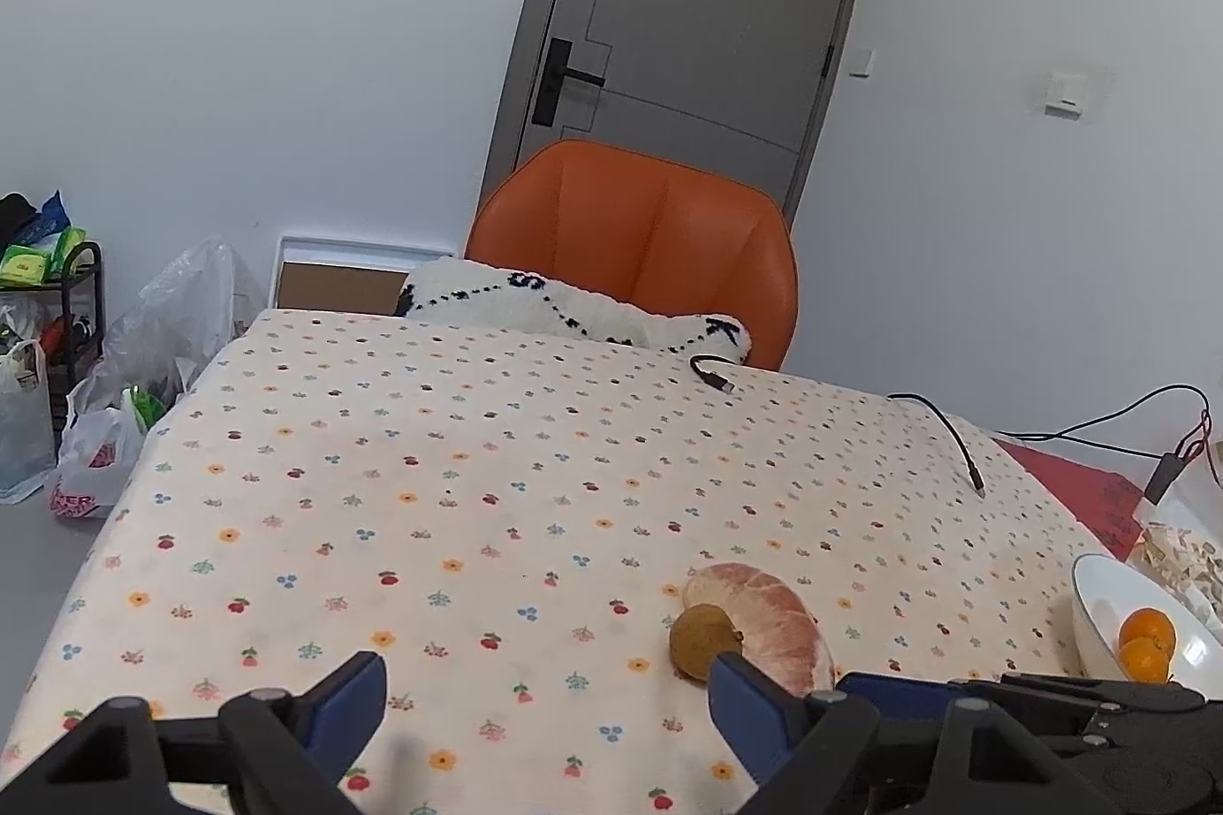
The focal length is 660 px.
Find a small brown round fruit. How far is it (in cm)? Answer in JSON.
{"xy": [702, 632], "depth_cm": 22.3}
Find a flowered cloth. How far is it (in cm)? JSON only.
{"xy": [497, 512], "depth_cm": 29.4}
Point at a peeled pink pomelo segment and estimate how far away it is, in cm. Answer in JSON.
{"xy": [767, 612], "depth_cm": 24.4}
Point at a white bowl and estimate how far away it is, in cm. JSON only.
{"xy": [1111, 588], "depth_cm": 32.2}
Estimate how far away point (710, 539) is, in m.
0.314
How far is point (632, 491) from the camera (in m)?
0.335
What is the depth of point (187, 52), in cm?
113.4
